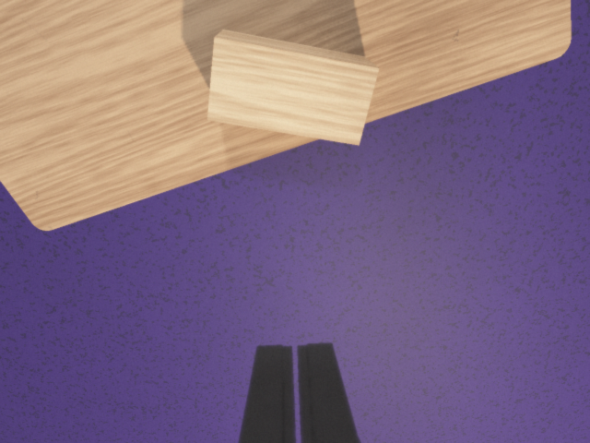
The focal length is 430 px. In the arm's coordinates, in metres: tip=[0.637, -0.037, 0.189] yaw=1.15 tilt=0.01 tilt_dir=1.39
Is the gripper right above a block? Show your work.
Block: at (289, 88)
Where the gripper would land: (283, 130)
Offset right in the picture ≈ 0.004 m
Offset up in the picture ≈ 0.030 m
Picture right, in the arm's axes = (cos(yaw), sin(yaw)) = (cos(1.15), sin(1.15)) = (0.408, 0.913)
Picture up, in the arm's axes = (-sin(yaw), cos(yaw)) = (-0.913, 0.408)
Move = offset right × picture right + offset up × picture up = 0.004 × (0.408, 0.913) + 0.030 × (-0.913, 0.408) = (-0.026, 0.016) m
Goal = tip + move = (0.637, -0.037) + (-0.026, 0.016) = (0.611, -0.021) m
Distance to move = √((-0.026)² + 0.016²) = 0.031 m
Lined up (within 0.02 m)? 0.031 ≥ 0.02, so no
